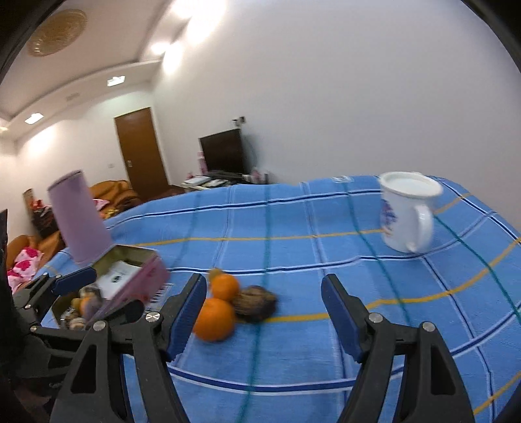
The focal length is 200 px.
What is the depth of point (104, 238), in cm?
40.3
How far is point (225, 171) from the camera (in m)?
2.038
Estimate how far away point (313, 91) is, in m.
1.098
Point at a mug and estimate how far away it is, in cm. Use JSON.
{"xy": [407, 211], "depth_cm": 20.7}
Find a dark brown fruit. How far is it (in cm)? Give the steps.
Location: (256, 303)
Edges: (233, 300), (276, 309)
Size in the image = sqrt((276 - 233)^2 + (309 - 300)^2) = 44 px
True size: about 4.5 cm
Depth = focal length * true size / size in the image = 200 * 4.5 / 44 = 20.5 cm
